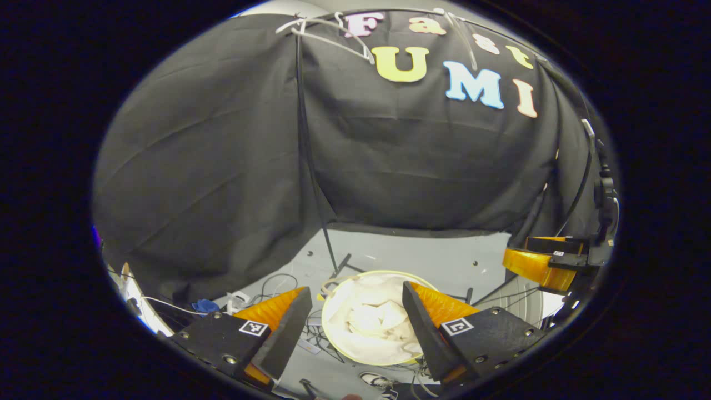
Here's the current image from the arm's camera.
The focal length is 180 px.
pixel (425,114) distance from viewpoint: 29.6in
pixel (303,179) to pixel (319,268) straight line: 26.8in
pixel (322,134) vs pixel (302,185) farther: Pixel (302,185)
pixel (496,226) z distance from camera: 37.9in
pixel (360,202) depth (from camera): 46.1in
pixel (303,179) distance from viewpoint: 45.2in
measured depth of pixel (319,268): 41.9in
